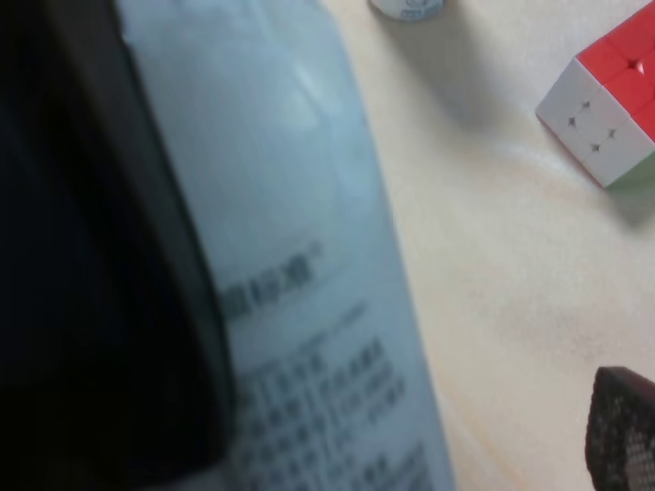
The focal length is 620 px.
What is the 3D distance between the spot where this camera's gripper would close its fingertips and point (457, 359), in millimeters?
215

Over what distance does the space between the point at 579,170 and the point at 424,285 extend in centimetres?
11.3

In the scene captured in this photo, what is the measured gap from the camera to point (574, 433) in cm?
31.8

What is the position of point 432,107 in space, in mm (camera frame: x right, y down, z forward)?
(59, -80, 359)

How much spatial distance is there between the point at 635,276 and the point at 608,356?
4.7 cm

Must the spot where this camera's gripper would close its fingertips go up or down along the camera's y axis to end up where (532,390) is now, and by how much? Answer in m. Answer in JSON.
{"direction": "down", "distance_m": 0.044}

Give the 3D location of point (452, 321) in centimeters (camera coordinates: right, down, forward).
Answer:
(6.5, 4.0, 32.9)

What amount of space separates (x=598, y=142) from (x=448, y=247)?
9.1cm

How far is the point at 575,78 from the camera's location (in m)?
0.31

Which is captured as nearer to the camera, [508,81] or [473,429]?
[473,429]

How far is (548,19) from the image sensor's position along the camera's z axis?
1.239 feet

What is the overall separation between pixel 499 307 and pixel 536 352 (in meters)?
0.03

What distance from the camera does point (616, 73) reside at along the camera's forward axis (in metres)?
0.30

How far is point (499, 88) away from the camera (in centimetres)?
36.4

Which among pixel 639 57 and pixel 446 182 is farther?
pixel 446 182

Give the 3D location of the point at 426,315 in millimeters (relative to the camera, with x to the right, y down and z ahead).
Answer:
(51, 36, 328)

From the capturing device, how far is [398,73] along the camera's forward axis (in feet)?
1.19

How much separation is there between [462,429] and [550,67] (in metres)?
0.21

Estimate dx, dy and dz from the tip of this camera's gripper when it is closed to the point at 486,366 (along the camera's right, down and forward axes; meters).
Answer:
(0.079, 0.032, 0.203)

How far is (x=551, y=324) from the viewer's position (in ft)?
1.09

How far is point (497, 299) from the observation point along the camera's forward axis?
1.094 feet

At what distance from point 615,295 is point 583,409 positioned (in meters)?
0.06

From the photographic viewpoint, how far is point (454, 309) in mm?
330
